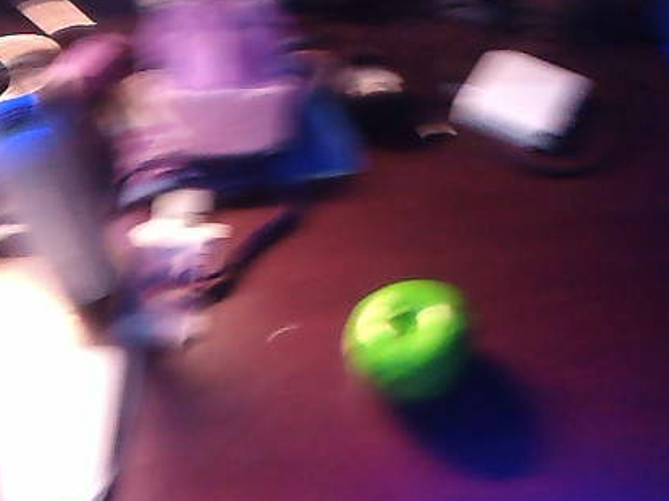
Should I advise someone starting from the white bottle near 50,202 to search to the left in the image for the green apple? -> no
If a waterline drawn on the image rose steadily from its bottom edge, which of the green apple or the white bottle near 50,202 would it reach first? -> the green apple
In top-left-origin pixel coordinates, is the y of the green apple minus the y of the white bottle near 50,202 negative or positive? -> positive
Which way should the wrist shift in the image, left or right, to go from hovering above the green apple to hovering above the white bottle near 50,202? -> left
